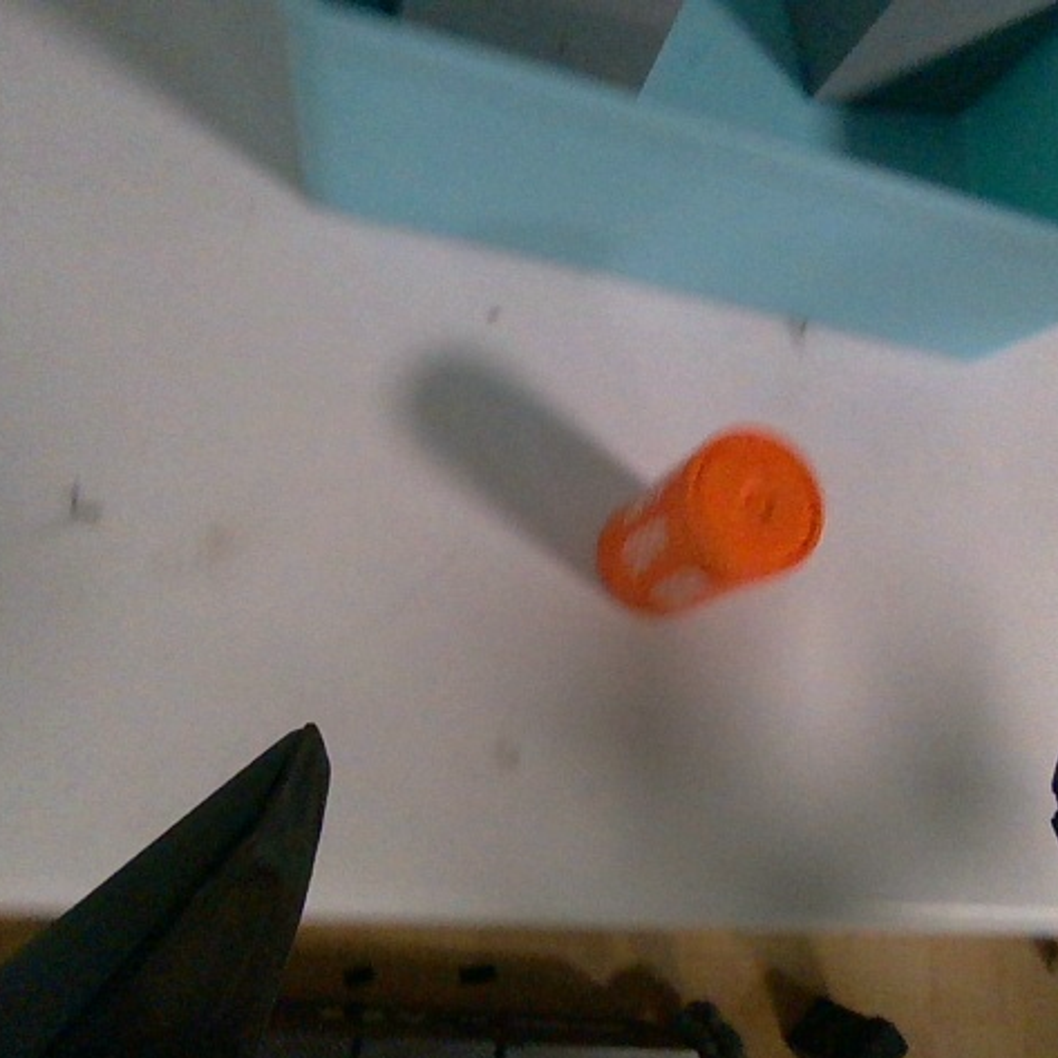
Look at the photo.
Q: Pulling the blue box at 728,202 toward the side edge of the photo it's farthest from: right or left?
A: Left.
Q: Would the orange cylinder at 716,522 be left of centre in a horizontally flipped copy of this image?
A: Yes.
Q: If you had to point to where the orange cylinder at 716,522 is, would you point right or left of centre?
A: Right.
